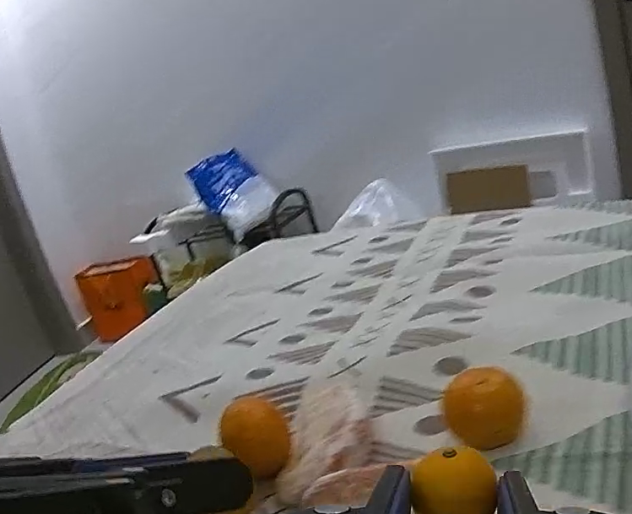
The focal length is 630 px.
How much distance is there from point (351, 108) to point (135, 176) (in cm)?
101.8

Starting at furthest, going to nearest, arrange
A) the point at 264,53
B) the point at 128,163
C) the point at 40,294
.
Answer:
the point at 40,294 → the point at 128,163 → the point at 264,53

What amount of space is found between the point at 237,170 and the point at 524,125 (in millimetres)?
960

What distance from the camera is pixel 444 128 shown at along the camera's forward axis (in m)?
1.81

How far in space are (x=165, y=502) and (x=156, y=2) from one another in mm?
2266

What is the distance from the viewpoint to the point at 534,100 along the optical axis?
5.409ft

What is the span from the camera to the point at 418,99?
5.970 ft

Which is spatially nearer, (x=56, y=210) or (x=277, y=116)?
(x=277, y=116)

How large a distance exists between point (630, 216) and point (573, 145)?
4.116 ft

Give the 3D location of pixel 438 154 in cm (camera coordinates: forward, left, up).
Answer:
(181.4, -35.0, 30.5)

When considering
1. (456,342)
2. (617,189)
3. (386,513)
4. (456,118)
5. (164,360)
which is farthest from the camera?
(456,118)

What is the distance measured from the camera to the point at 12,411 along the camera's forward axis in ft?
7.85

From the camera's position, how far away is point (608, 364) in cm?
29.8

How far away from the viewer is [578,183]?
64.99 inches

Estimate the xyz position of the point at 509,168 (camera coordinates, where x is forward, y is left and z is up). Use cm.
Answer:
(171.8, -53.8, 25.9)

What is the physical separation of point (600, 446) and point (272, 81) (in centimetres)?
192.7

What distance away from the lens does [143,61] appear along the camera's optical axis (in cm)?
224.9

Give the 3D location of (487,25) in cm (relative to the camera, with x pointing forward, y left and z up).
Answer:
(163.3, -44.6, 65.5)

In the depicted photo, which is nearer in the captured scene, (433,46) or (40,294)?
(433,46)

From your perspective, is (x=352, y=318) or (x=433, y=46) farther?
(x=433, y=46)

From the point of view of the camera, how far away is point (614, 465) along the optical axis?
0.23 meters

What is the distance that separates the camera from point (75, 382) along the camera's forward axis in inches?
20.26

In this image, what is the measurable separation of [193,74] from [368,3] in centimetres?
71.0
